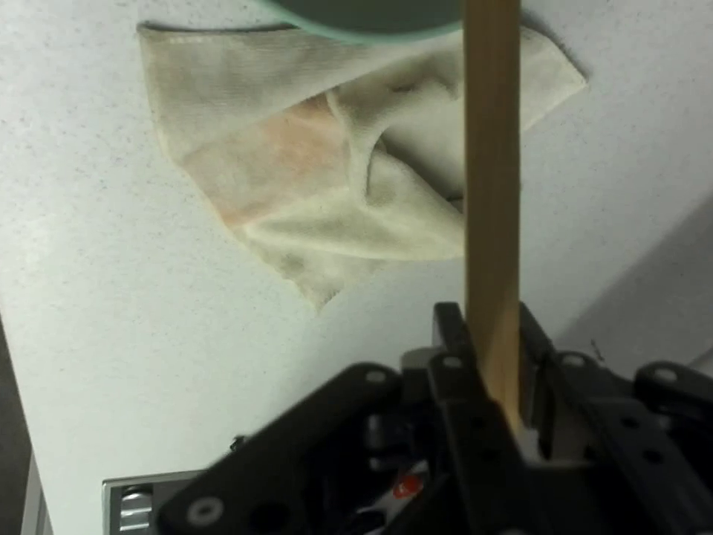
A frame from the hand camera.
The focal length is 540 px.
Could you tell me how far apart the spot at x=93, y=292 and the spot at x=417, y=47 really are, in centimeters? 30.8 cm
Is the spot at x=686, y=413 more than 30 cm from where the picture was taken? no
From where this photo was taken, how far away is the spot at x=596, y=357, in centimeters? 65.3 cm
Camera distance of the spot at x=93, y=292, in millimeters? 435 mm
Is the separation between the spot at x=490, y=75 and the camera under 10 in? yes
